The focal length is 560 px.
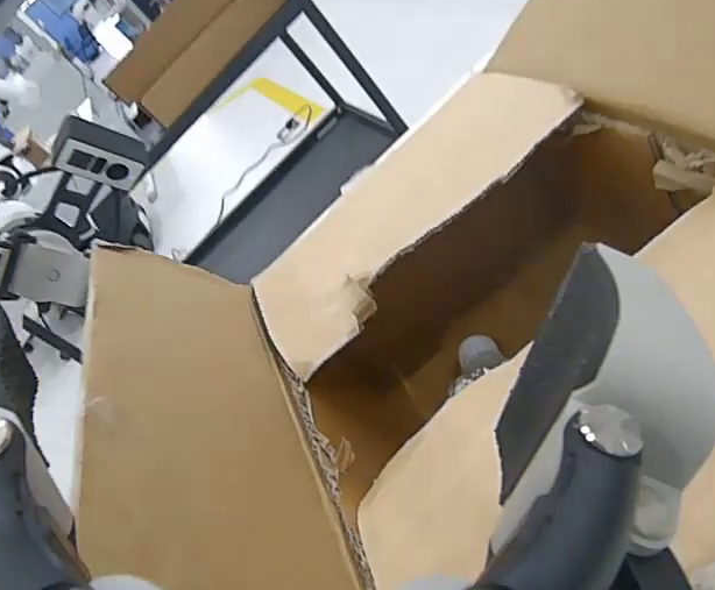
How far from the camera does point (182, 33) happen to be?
0.829m

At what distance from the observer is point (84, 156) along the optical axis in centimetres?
39.4

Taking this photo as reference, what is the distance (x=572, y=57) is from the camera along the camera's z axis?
12.60 inches

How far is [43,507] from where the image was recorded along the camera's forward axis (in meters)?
0.077

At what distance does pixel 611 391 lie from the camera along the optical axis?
81mm

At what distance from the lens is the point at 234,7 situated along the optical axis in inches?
32.81

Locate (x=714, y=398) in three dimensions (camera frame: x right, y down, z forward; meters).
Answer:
(0.049, 0.015, 0.083)

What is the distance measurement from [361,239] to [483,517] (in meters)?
0.180

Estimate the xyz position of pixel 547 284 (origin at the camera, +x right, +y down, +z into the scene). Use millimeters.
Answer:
(148, -1, 458)

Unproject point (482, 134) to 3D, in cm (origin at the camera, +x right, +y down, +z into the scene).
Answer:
(7.5, -9.1, 34.1)

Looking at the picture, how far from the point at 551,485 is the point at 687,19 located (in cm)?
28.7

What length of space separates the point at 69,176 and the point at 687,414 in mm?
423

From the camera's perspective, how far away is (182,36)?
83.0 cm

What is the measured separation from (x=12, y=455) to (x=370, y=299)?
26.3 centimetres

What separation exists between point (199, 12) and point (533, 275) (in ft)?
2.218

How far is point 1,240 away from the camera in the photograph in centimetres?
37.5

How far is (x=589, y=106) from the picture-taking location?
30.8 cm
